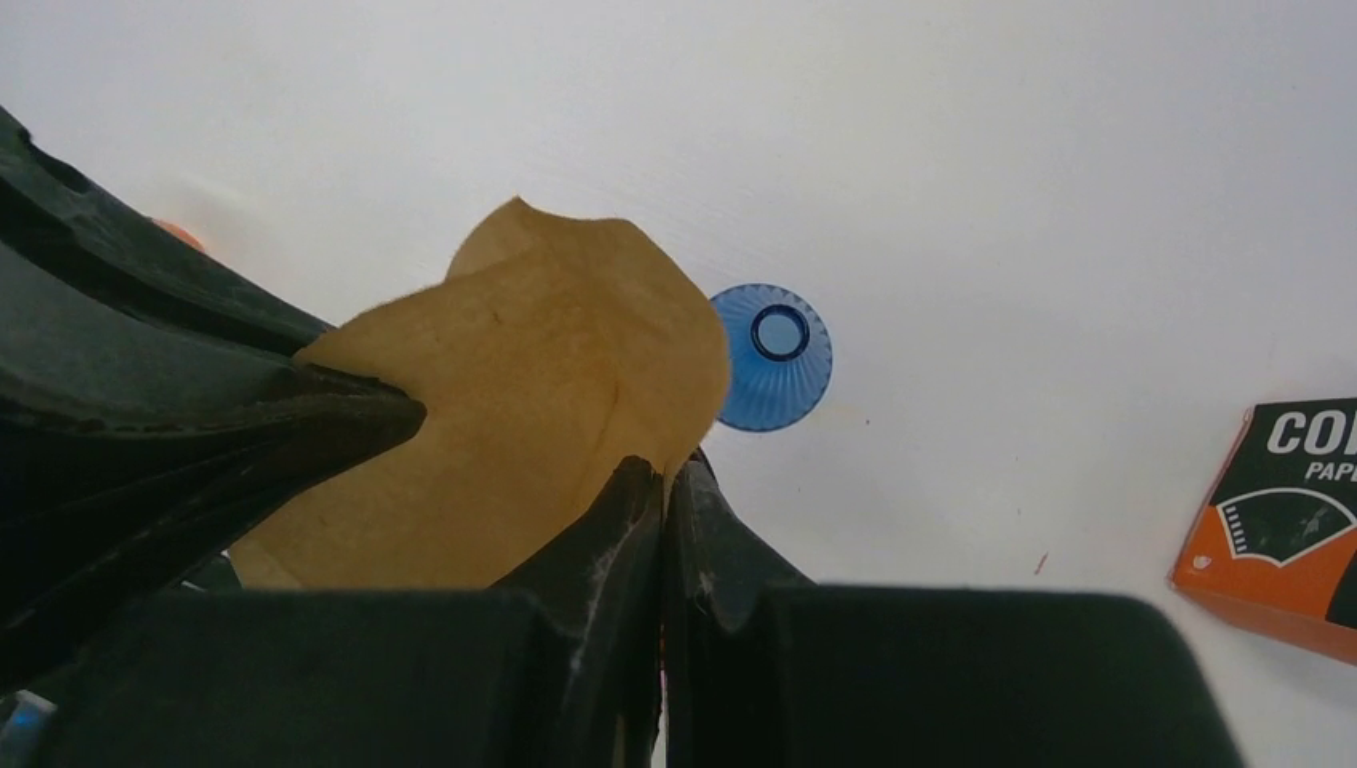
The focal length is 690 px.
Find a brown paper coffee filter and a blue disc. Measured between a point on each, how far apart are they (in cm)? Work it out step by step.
Brown paper coffee filter: pixel (557, 352), depth ≈ 13.7 cm
Blue disc: pixel (775, 327), depth ≈ 36.8 cm
Difference in the image plane ≈ 8.1 cm
Depth difference = 36.8 − 13.7 = 23.1 cm
Straight-line distance = √(difference in the image plane² + depth difference²) = √(8.1² + 23.1²) = 24.5 cm
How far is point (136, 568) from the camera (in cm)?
10.8
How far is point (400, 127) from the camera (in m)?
0.454
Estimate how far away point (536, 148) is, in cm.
45.5
